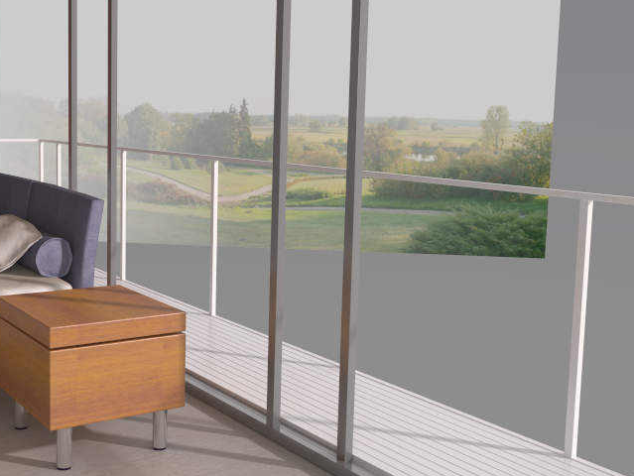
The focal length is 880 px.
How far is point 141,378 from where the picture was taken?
3369mm

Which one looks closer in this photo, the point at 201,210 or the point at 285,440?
the point at 285,440

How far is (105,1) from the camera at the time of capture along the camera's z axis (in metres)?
23.7

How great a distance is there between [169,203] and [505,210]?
30.2ft

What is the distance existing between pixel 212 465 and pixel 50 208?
1.72m

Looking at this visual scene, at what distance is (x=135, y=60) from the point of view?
23.9 meters

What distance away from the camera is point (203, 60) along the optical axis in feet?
78.3

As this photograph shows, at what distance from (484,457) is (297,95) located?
69.1 ft

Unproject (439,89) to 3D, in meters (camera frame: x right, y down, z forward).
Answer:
(3.24, -3.97, 23.75)

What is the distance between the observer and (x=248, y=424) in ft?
12.5

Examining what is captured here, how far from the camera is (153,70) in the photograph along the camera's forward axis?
78.6 ft

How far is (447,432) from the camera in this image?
144 inches

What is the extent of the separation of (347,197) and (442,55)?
21169 millimetres

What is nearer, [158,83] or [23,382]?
[23,382]

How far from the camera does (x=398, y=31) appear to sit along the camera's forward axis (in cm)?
2358

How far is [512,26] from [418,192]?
5.00 m

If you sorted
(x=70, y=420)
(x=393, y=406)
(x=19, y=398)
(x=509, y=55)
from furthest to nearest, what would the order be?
(x=509, y=55)
(x=393, y=406)
(x=19, y=398)
(x=70, y=420)

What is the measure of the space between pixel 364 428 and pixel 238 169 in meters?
20.9

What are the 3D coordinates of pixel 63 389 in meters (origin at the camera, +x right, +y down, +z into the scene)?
(-0.93, 0.55, 3.18)

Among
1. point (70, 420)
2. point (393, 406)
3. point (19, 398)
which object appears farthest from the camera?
point (393, 406)

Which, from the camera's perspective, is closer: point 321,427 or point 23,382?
point 23,382

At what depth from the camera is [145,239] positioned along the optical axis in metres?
24.6

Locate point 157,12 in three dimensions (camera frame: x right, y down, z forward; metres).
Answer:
(-4.37, -6.19, 23.72)
